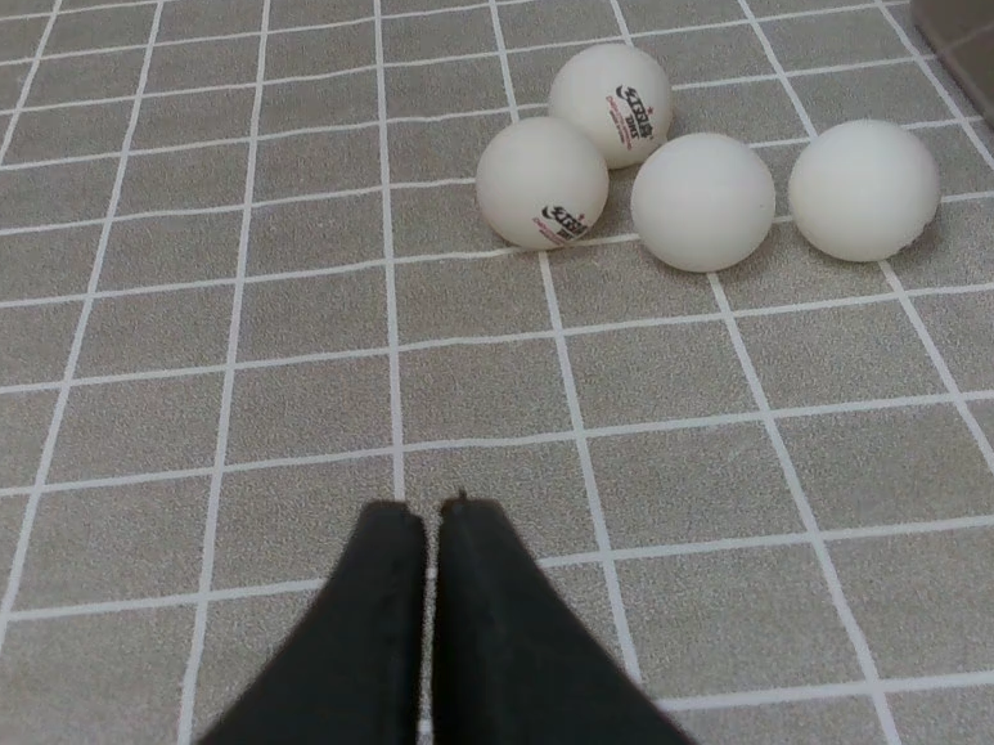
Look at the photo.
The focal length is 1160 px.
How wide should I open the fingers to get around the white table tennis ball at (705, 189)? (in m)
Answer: 0.039 metres
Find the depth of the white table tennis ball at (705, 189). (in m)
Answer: 0.318 metres
